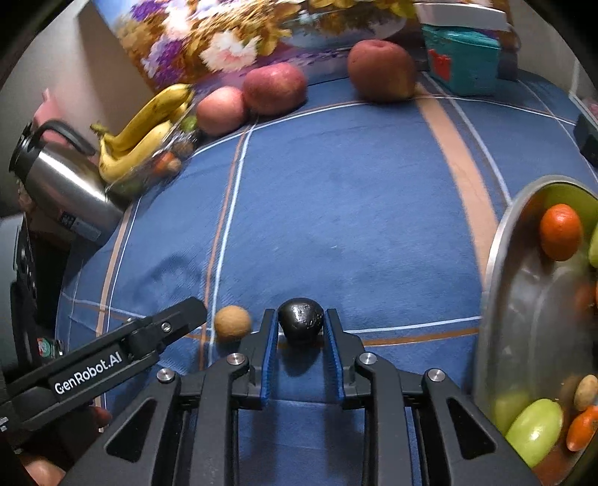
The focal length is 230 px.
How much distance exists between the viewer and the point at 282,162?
20.1cm

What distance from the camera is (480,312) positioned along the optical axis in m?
0.102

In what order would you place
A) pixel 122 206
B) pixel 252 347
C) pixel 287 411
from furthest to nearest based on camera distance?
1. pixel 122 206
2. pixel 287 411
3. pixel 252 347

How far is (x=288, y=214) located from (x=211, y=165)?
0.141 m

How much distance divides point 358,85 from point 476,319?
23.4cm

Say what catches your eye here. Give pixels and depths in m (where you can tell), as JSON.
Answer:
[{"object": "steel kettle", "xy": [63, 186]}, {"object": "brown kiwi", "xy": [232, 323], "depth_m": 0.137}, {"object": "teal box", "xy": [464, 60]}, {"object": "small black fruit", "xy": [301, 323], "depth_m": 0.112}, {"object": "floral panel", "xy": [224, 33]}, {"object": "metal bowl", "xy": [523, 283]}]

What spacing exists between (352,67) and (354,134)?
0.082 meters

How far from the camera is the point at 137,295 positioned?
21.1cm

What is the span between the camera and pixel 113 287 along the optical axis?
240mm

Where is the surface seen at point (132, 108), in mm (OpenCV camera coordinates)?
(-299, -267, 266)

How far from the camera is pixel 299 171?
0.188m

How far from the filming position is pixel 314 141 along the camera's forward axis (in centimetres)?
19.7

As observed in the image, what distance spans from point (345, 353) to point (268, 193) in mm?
150

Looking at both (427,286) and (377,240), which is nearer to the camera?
(427,286)

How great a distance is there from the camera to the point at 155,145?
23.0cm

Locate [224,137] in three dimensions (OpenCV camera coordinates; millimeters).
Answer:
(-97, -157, 261)

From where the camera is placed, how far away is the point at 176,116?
9.46 inches

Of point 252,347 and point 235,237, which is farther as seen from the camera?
point 235,237
